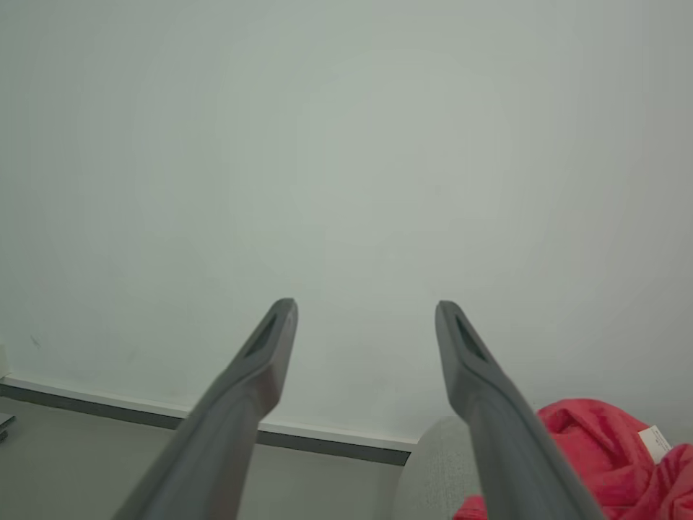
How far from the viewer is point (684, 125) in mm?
494

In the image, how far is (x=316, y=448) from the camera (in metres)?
0.765

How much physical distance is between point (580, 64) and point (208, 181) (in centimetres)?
62.4

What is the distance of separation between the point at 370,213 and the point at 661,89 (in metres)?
0.472

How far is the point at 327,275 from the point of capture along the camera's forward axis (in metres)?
0.662

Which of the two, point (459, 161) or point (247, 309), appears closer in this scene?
point (459, 161)

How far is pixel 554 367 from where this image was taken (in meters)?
0.625

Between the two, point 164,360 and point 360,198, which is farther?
point 164,360

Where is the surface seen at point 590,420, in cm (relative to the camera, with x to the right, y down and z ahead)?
(19.4, 12.7, 25.6)

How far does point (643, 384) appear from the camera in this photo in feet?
1.962

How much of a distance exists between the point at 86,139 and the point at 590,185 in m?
0.882

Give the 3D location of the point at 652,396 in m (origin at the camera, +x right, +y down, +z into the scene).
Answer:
(0.580, 0.256, 0.600)

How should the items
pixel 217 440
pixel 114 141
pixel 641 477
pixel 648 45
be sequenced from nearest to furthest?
1. pixel 217 440
2. pixel 641 477
3. pixel 648 45
4. pixel 114 141

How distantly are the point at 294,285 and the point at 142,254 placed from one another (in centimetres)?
30.8

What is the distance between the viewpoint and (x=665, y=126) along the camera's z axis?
50.1 cm

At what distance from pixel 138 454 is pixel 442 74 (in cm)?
93.9

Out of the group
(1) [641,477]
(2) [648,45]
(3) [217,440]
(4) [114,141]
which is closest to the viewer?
(3) [217,440]

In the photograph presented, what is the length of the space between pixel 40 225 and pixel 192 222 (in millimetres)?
341

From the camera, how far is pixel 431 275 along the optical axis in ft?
2.054

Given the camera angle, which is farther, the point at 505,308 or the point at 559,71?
the point at 505,308

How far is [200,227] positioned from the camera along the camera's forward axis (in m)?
0.684

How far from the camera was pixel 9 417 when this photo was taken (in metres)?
0.720

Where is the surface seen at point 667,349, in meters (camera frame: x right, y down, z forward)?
(0.578, 0.160, 0.574)
